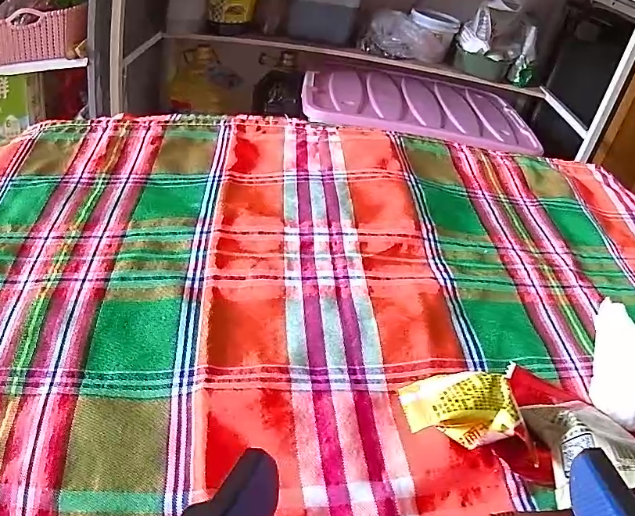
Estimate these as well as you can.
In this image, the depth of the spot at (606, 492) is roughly 77 mm.
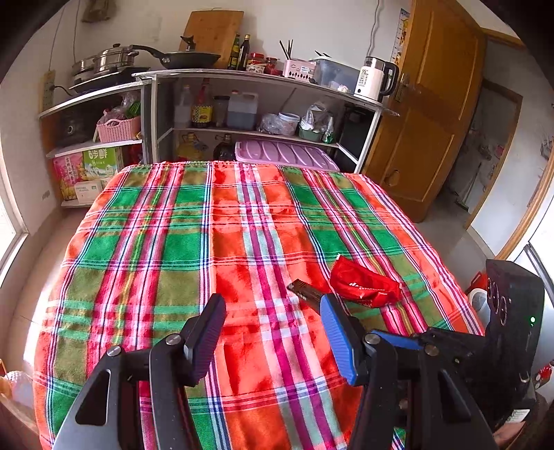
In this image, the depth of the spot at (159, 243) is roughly 222 mm.
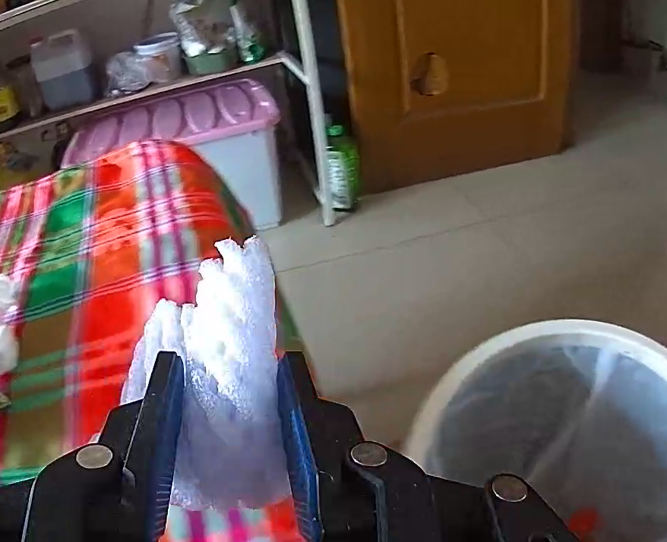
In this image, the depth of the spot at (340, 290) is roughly 1060 mm.
